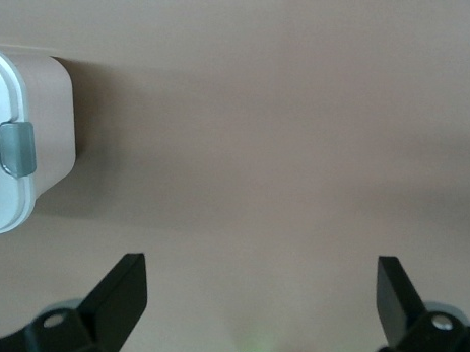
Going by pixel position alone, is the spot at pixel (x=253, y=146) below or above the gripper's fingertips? Above.
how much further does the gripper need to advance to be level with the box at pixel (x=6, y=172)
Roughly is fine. 11 inches.
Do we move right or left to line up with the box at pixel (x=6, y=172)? Left.
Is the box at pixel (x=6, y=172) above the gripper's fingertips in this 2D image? Yes.
